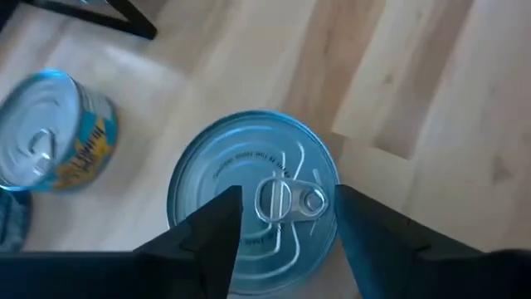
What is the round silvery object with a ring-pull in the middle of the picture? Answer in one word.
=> Can
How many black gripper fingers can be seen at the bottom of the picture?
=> Two fingers
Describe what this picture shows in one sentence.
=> A black gripper is positioned over a round metal can with a pull tab on a light wooden surface, with another can with a blue and yellow label to the left.
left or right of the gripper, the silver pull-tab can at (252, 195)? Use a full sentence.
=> The side of the gripper that the silver pull-tab can at (252, 195) is on is the left.
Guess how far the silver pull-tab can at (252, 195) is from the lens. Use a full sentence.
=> By my estimate, the silver pull-tab can at (252, 195) is 123 millimeters from the camera.
